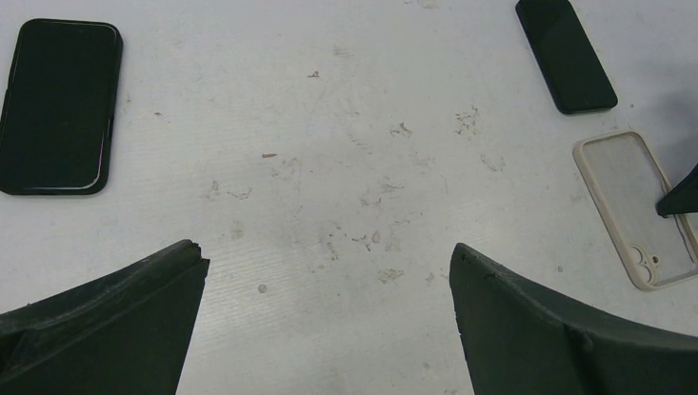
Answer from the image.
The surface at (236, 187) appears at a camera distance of 13.0 in.
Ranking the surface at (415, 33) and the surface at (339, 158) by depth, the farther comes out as the surface at (415, 33).
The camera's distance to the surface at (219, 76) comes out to 14.1 in.
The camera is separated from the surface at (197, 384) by 11.0 in.
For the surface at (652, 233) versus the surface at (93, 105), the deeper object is the surface at (652, 233).
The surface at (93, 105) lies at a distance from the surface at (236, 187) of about 5.0 in.
